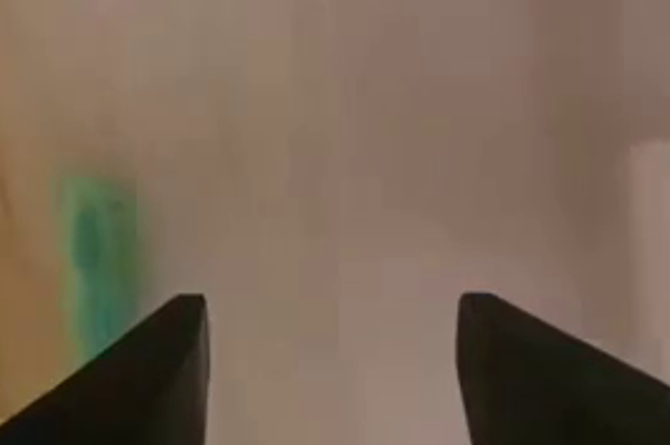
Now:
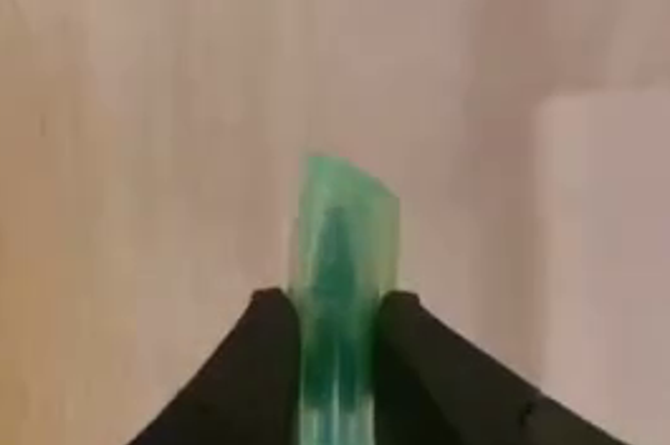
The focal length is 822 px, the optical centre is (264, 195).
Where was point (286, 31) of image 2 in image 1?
[335, 102]
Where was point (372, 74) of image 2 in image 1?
[432, 140]
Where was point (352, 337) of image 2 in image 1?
on the gripper
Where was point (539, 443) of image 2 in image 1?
on the gripper
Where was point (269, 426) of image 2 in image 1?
on the gripper
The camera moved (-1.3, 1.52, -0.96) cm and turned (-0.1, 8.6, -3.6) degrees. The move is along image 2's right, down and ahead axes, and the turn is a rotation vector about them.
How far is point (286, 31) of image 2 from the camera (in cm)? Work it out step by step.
In image 1: (335, 102)
Lens distortion: small
With the camera's turn undone = (335, 102) rotated by (0.1, -8.6, 3.6) degrees = (217, 102)
Shift in y = 102 − 31 = 71 px
Pixels from centre = 102 − 195 = -93 px
Depth = (focal length × move down − pixels from centre × move ahead) / shift = (822 × 1.52 − (-93) × (-0.96)) / 71 = (1249.44 − 89.28) / 71 = 1160.16 / 71 = 16.3 cm
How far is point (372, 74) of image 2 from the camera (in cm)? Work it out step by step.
In image 1: (432, 140)
Lens distortion: small
With the camera's turn undone = (432, 140) rotated by (0.1, -8.6, 3.6) degrees = (310, 146)
Shift in y = 146 − 74 = 72 px
Pixels from centre = 146 − 195 = -49 px
Depth = (focal length × move down − pixels from centre × move ahead) / shift = (822 × 1.52 − (-49) × (-0.96)) / 72 = (1249.44 − 47.04) / 72 = 1202.4 / 72 = 16.7 cm
